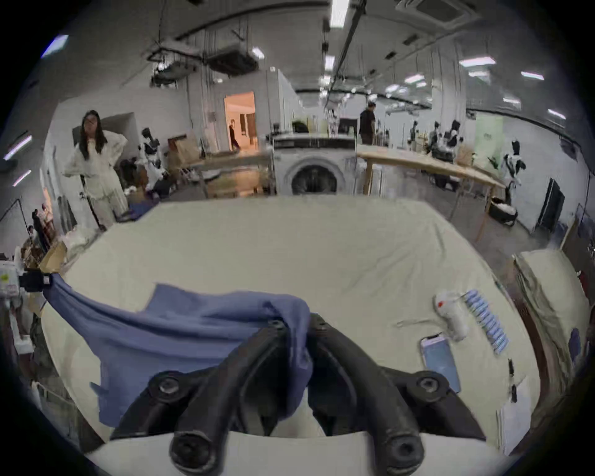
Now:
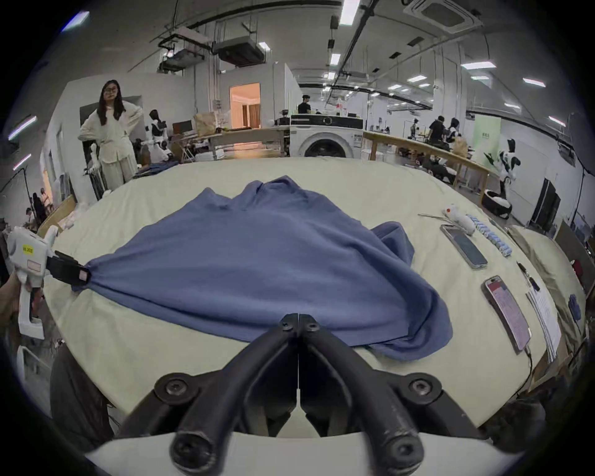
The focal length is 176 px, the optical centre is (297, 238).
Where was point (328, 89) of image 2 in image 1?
[325, 94]
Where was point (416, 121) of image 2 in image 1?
[416, 123]
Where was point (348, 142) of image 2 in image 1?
[339, 167]
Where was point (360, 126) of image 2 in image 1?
[352, 146]
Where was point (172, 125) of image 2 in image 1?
[167, 140]
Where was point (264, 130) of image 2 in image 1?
[249, 156]
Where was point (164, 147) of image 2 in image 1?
[158, 165]
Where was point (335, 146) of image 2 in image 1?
[326, 171]
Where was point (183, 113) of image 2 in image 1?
[178, 127]
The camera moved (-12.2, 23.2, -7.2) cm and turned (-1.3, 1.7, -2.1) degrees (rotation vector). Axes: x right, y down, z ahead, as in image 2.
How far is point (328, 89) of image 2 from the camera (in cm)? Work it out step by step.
Match in image 1: (325, 94)
Lens distortion: too large to triangulate
Depth by eye ≈ 554.4 cm
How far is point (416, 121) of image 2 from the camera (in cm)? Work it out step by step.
Match in image 1: (416, 123)
Lens distortion: too large to triangulate
Depth by eye ≈ 428.6 cm
